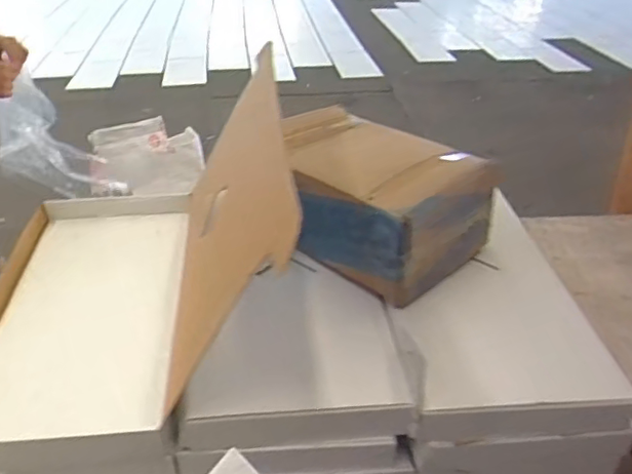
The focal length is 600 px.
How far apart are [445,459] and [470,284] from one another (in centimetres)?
33.1

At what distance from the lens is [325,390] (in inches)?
35.22

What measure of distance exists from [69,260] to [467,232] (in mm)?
764

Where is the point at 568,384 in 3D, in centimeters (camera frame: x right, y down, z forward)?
(41.0, 23.9, 97.7)

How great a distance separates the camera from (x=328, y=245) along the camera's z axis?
105.6cm

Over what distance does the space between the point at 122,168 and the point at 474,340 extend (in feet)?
4.820

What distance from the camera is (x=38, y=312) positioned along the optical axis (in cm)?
107.4

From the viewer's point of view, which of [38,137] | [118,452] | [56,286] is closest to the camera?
[118,452]

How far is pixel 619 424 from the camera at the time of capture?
0.868 metres

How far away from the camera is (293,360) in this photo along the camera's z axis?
0.942 m

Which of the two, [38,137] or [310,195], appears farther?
[38,137]

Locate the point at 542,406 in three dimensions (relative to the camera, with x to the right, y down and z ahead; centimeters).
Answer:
(32.0, 24.0, 85.2)

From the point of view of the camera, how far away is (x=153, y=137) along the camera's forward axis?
2.066 m

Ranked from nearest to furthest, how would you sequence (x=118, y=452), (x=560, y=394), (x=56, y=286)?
(x=118, y=452) → (x=560, y=394) → (x=56, y=286)

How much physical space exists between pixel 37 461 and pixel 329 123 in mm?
767

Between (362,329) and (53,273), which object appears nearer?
(362,329)

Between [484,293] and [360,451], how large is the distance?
15.11 inches

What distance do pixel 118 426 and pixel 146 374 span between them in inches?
3.96

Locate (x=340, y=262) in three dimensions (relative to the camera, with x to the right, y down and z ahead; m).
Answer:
(0.042, 0.044, 1.056)

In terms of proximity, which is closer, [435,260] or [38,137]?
[435,260]

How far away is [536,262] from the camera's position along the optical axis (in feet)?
3.630

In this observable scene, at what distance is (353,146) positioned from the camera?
103.6 centimetres

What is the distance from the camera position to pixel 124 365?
3.125 ft
